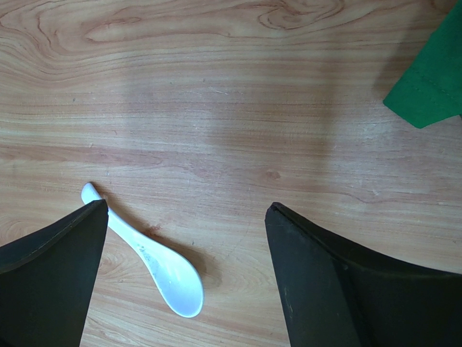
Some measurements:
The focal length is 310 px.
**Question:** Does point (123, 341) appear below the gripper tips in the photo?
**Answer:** Yes.

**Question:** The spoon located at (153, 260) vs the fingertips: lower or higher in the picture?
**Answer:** Lower.

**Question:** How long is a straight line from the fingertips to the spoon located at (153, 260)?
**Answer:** ~12.5cm.

